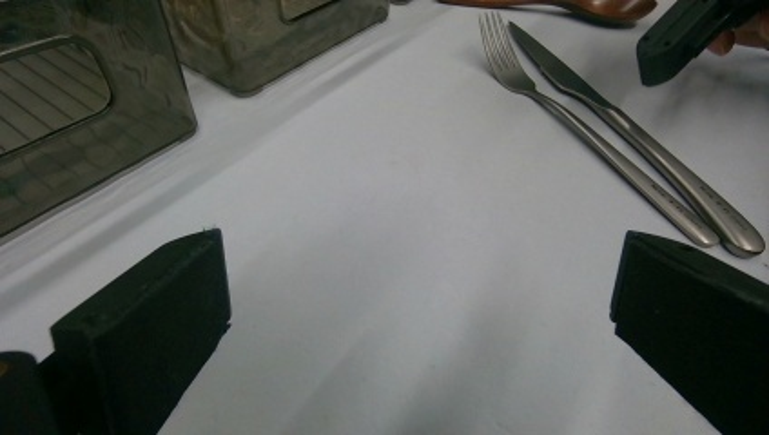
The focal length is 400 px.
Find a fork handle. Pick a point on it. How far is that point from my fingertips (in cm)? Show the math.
Where the fingertips would meet: pixel (418, 243), depth: about 11.4 cm
Fork handle: pixel (673, 211), depth: about 19.1 cm
Ahead = object depth - fingertip depth = 19.1 - 11.4 = 7.7 cm
Right of the fingertips: about 13.2 cm
Down from the fingertips: about -1.1 cm
Total distance = sqrt(ahead^2 + right^2 + down^2) = sqrt(7.7^2 + 13.2^2 + (-1.1)^2) = 15.3 cm
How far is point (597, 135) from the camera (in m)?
0.223
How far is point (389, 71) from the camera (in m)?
0.259
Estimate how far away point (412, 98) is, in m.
0.242
